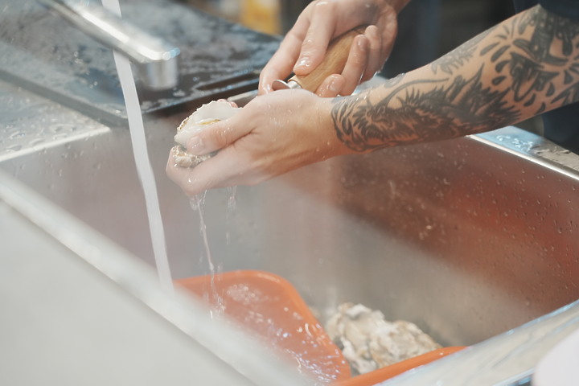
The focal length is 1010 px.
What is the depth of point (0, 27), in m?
1.072
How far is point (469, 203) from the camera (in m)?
0.950
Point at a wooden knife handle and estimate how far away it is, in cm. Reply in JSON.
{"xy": [330, 60], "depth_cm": 93.0}
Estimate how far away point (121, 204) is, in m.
0.984
